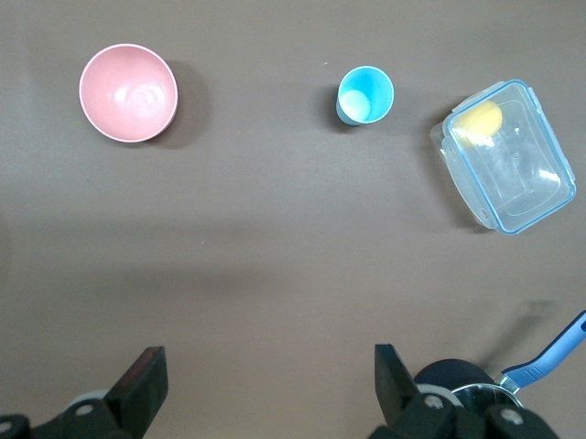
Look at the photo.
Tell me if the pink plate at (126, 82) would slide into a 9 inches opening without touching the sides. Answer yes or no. yes
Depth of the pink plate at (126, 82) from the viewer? approximately 52.7 centimeters
